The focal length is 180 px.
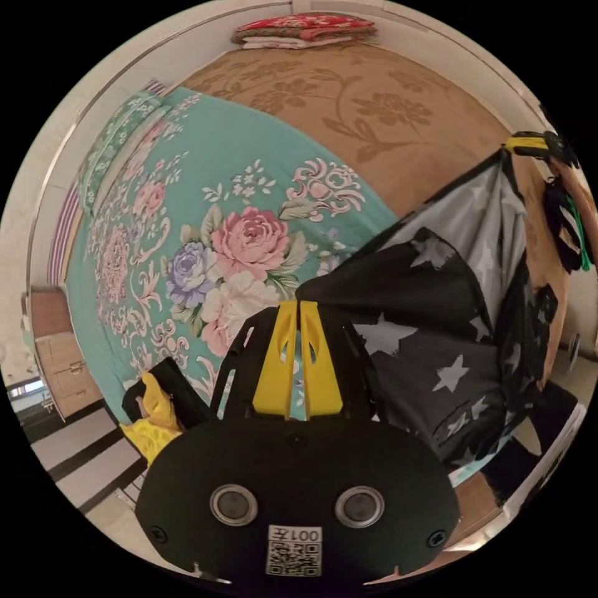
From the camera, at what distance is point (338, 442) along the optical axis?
0.045 metres

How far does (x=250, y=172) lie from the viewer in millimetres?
265

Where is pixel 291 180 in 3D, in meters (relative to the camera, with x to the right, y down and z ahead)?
(-0.017, -0.211, 0.258)

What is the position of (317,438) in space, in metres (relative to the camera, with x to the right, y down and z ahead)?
(0.005, 0.043, 0.046)

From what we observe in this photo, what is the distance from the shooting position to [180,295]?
0.981 ft

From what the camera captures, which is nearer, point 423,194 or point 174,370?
point 423,194

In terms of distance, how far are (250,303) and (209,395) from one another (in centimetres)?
21.9

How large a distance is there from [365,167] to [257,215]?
0.716 feet

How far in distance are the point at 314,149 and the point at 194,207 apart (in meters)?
0.256

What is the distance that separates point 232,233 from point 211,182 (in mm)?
136

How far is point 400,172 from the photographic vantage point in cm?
24.7

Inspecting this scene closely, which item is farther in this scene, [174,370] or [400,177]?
[174,370]

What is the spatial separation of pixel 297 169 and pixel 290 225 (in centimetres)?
10.9

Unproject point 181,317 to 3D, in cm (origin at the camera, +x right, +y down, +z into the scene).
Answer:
(-23.7, 2.8, 30.2)

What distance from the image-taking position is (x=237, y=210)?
27.3cm

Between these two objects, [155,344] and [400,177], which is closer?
[400,177]

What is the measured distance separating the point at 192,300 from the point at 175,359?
0.470ft

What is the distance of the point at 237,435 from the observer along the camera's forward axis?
0.046m

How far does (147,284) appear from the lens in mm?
311

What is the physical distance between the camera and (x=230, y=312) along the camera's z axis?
287mm

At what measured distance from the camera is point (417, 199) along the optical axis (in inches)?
9.77
